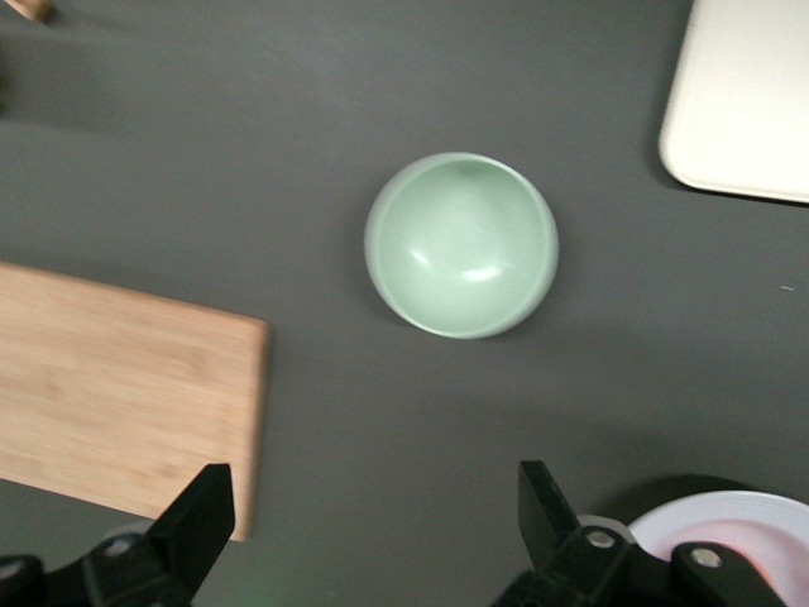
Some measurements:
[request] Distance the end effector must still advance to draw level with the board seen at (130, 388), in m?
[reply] 0.310 m
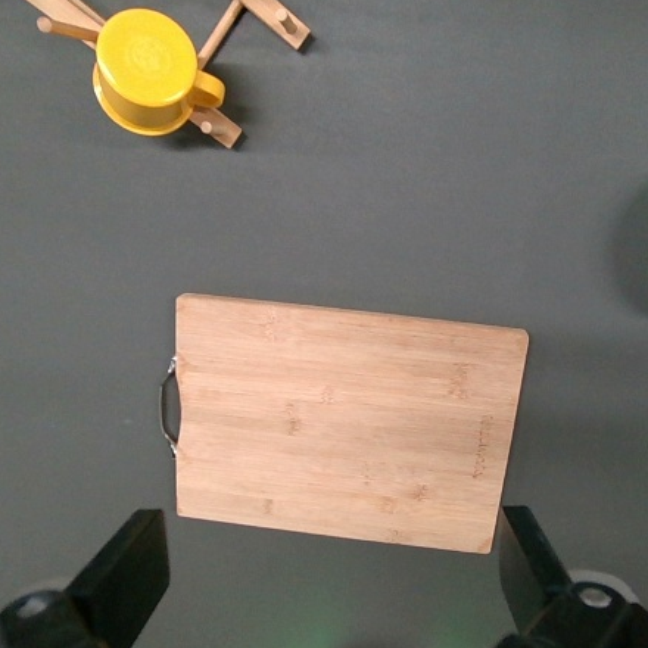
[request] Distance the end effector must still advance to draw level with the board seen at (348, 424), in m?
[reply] 0.388 m
